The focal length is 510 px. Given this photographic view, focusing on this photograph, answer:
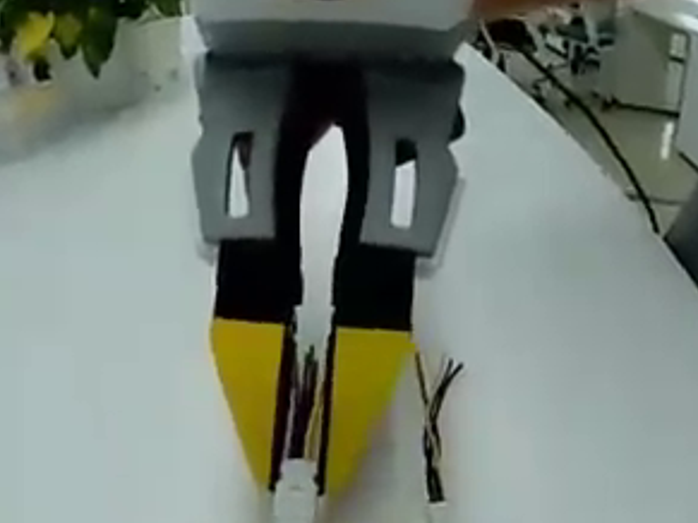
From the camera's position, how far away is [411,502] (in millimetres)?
169

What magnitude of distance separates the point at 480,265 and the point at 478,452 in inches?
5.05

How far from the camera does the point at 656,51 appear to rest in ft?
9.327

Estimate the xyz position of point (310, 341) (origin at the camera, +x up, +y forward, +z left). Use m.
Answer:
(-0.039, 0.241, 0.018)

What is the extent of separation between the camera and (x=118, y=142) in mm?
505

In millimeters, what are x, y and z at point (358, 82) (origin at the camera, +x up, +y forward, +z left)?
(56, 151, -4)

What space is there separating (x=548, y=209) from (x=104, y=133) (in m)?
0.491

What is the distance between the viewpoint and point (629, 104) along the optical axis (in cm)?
315.2

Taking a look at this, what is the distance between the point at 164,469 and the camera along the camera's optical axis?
0.589 feet

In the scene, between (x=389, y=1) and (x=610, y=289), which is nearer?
(x=389, y=1)

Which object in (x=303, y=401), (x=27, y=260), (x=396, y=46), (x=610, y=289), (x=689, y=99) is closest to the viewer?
(x=396, y=46)

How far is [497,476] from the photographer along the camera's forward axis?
0.576 feet

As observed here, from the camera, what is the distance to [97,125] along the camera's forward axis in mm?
570

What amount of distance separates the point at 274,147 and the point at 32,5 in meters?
0.546

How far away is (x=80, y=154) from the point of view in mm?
488

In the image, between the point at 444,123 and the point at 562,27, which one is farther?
the point at 562,27

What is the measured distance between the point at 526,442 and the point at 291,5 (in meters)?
0.177

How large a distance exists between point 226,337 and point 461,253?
0.198 meters

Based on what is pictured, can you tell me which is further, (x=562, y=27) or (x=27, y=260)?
(x=562, y=27)

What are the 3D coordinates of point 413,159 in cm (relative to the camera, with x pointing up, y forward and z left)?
(3.1, 15.1, -2.0)

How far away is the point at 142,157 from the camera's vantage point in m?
0.457

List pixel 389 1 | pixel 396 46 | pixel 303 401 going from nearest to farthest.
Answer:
pixel 389 1 < pixel 396 46 < pixel 303 401

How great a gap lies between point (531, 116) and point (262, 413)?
1.596 feet
